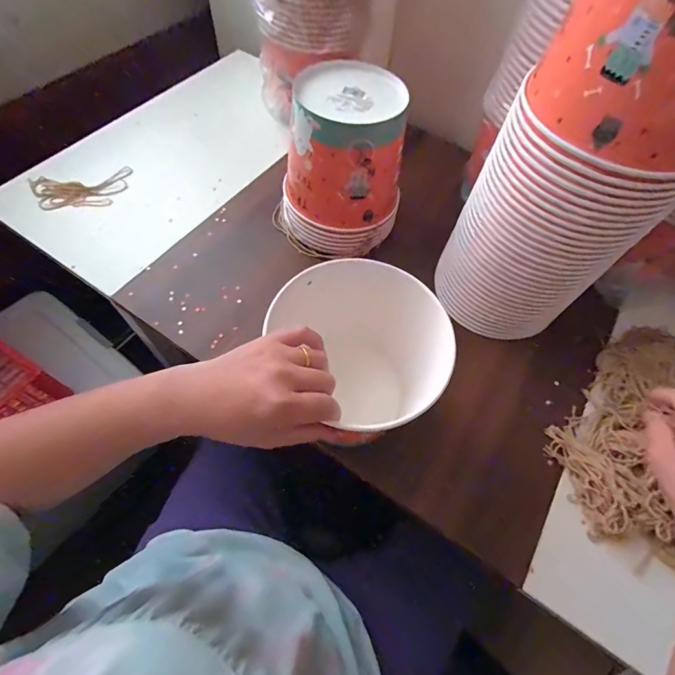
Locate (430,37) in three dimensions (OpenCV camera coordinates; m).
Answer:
(0.171, -0.553, 0.695)

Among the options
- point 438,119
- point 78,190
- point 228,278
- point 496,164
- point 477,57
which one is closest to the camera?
point 496,164

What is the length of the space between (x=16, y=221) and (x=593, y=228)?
0.729 meters

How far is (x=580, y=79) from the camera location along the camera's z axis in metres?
0.261

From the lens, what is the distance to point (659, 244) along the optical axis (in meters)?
0.459

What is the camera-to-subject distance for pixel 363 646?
440mm

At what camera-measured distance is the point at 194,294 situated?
1.600 ft

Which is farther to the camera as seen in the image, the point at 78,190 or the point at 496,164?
the point at 78,190

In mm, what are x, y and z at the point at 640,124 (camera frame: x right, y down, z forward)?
(202, -142, 251)

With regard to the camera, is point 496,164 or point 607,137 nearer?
point 607,137

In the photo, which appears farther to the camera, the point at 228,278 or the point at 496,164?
the point at 228,278

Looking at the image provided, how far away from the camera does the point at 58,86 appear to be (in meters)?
0.735

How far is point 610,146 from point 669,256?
0.301 metres

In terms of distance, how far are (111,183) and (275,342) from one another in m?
0.469

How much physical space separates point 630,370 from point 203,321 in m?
0.516

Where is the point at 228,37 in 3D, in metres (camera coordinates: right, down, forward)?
(-0.280, -0.772, 0.971)

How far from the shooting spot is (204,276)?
1.646 feet

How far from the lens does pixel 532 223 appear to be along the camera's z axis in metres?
0.382

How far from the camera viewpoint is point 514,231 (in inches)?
15.63

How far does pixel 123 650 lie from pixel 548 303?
495 millimetres

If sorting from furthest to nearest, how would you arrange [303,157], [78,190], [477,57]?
[477,57] → [78,190] → [303,157]

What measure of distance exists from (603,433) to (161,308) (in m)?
0.530

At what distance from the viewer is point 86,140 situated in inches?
24.46
